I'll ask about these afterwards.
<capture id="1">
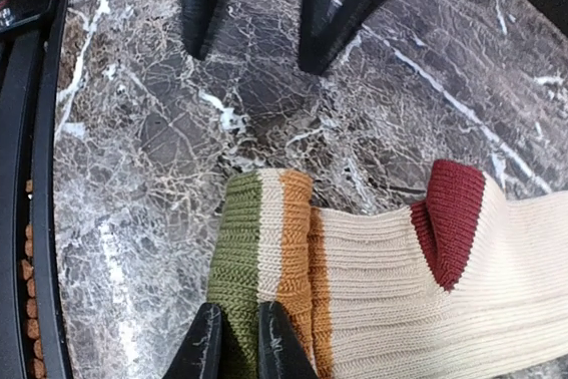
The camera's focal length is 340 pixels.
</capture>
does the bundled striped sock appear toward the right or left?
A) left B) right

B

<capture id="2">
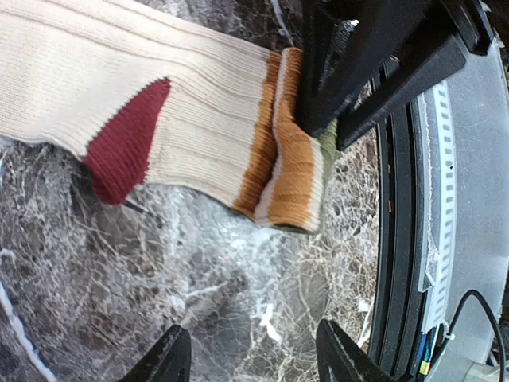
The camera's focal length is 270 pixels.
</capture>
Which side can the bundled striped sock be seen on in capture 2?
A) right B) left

B

